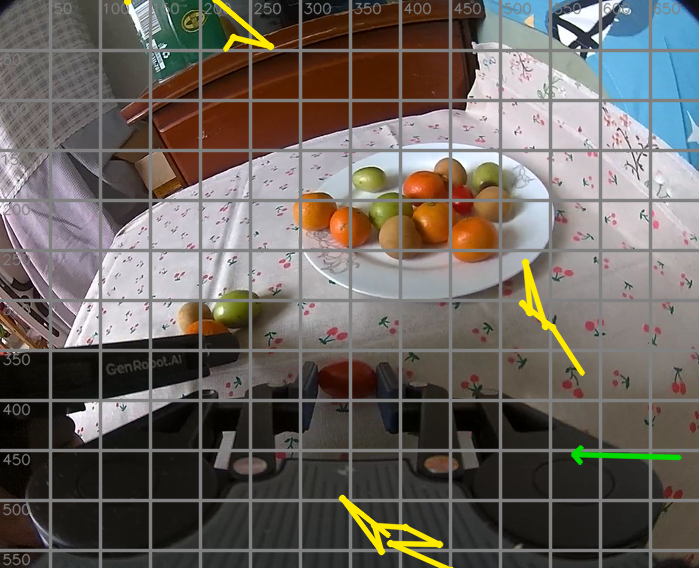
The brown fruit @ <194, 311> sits 221 millimetres from the camera.
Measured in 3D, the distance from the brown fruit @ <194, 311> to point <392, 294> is 142 millimetres.
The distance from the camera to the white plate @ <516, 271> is 175 millimetres.
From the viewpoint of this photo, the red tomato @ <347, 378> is 141 millimetres away.
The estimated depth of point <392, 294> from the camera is 191 millimetres.
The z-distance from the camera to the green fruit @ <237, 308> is 211 millimetres.
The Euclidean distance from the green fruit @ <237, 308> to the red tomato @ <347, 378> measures 105 millimetres.
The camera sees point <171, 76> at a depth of 303 millimetres.
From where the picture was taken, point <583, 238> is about 189 millimetres away.
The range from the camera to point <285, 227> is 294 millimetres.
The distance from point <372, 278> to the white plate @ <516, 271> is 90 millimetres.
